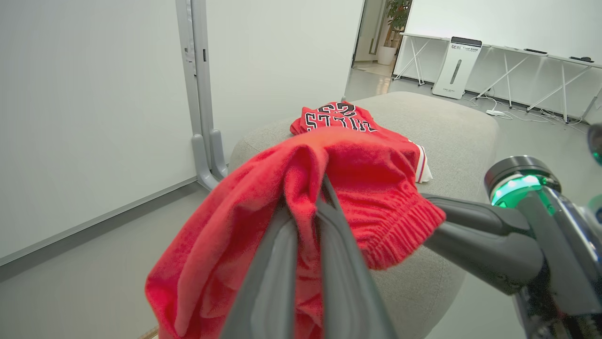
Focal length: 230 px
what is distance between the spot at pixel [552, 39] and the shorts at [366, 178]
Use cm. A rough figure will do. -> approx. 384 cm
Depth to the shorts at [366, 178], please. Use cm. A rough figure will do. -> approx. 10 cm
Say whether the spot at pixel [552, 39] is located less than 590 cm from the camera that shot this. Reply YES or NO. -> YES
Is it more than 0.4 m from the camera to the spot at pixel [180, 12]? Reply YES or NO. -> YES
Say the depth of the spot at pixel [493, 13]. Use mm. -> approx. 2633 mm
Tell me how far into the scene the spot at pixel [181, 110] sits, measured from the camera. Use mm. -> approx. 697 mm
